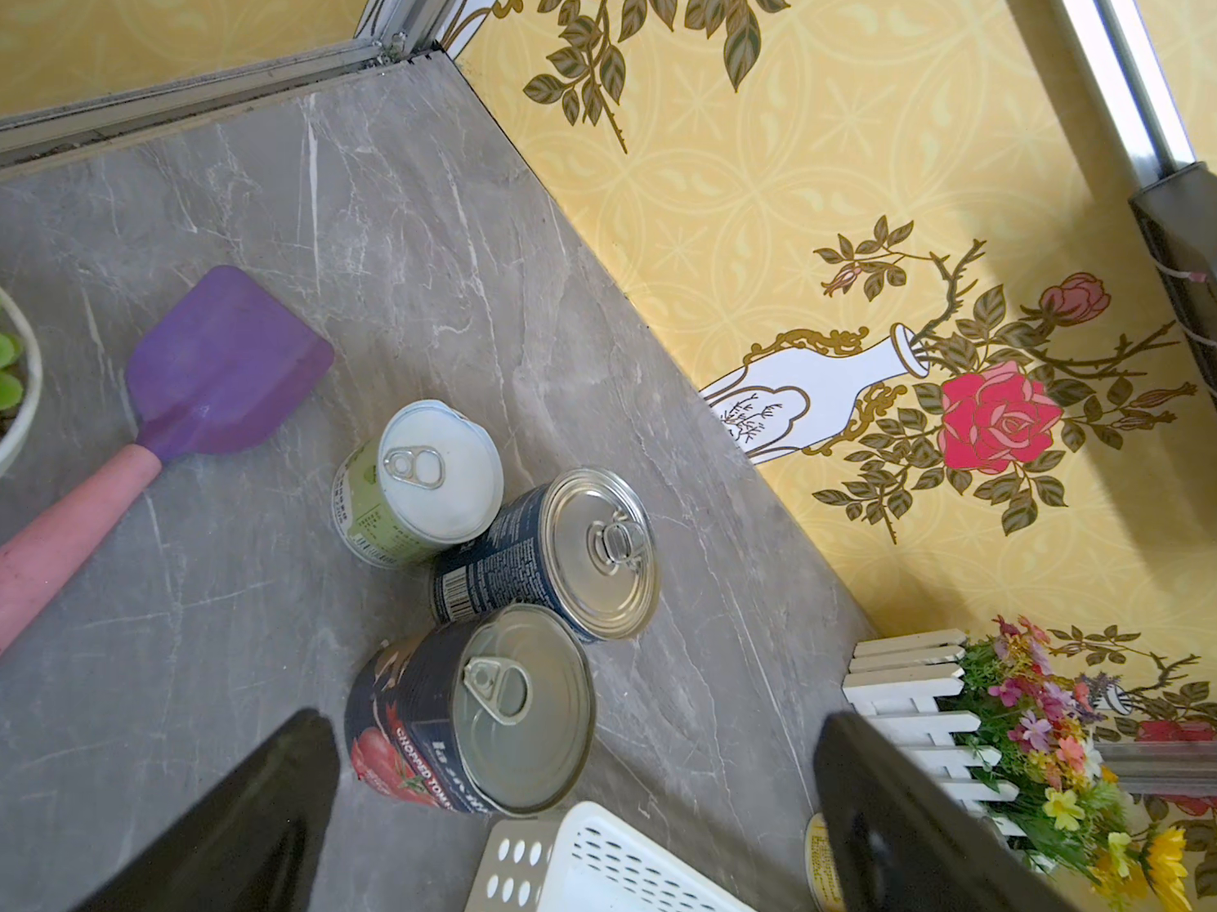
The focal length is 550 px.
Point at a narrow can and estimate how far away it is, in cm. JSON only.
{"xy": [474, 703], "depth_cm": 21.3}
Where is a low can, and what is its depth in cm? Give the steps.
Pixel: (419, 485)
Edge pixels: (351, 550), (486, 431)
Apparent span = sqrt((486 - 351)^2 + (550 - 431)^2) = 180 px
True span: about 9.6 cm
Depth = focal length * true span / apparent span = 550 * 9.6 / 180 = 29.3 cm
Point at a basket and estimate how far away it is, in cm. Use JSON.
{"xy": [626, 877], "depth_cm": 32.6}
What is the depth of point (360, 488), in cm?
28.4
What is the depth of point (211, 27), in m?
0.370
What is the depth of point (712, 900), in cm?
31.1
